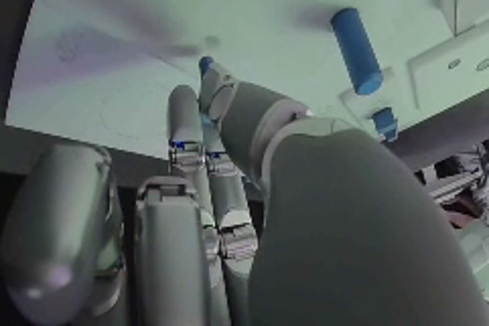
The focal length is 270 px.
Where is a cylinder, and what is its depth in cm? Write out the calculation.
Position in the image: (356, 45)
Opposite edges: (344, 11), (371, 92)
Size in the image = √((371 - 344)² + (92 - 11)²) = 85 px
True size ≈ 4.1 cm
Depth = focal length · true size / size in the image = 270 · 4.1 / 85 = 13.0 cm
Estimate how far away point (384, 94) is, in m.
0.246
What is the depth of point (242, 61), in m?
0.170
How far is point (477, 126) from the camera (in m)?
0.463
